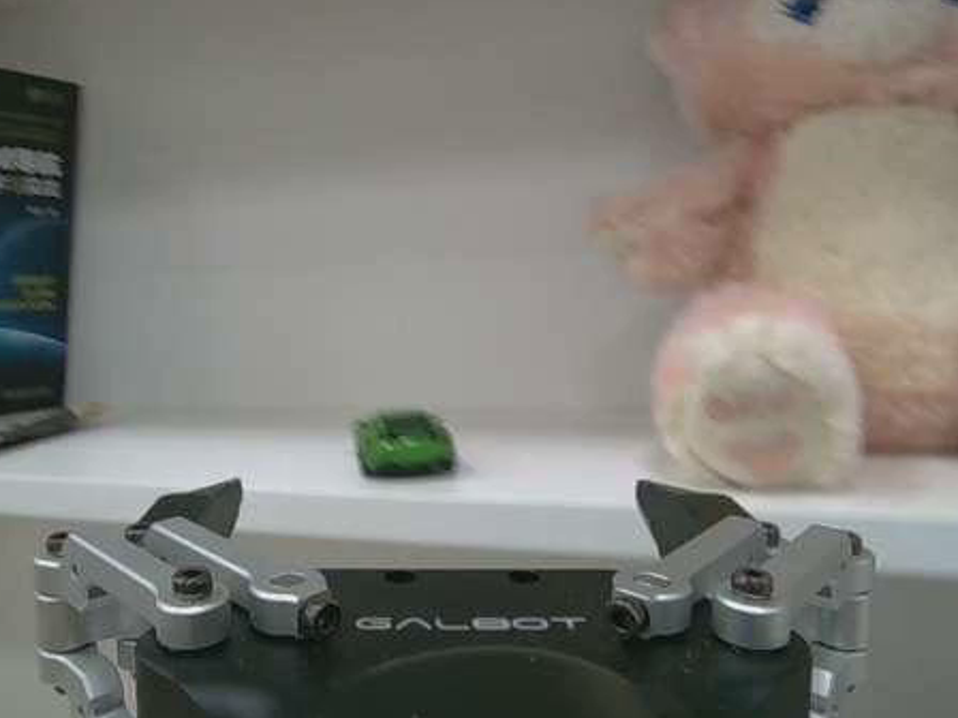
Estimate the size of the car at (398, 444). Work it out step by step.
Actual size ≈ 4.4 cm
Edges: (353, 444), (454, 444)
Size in the image = 454 − 353 = 101 px
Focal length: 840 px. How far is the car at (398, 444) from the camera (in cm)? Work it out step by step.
Distance from the camera = focal length × actual size ÷ size in the image = 840 × 4.4 ÷ 101 = 36.6 cm
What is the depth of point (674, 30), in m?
0.427
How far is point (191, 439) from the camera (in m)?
0.478
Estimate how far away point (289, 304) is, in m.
0.597
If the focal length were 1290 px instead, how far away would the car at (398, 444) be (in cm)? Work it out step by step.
Distance from the camera = focal length × actual size ÷ size in the image = 1290 × 4.4 ÷ 101 = 56.2 cm
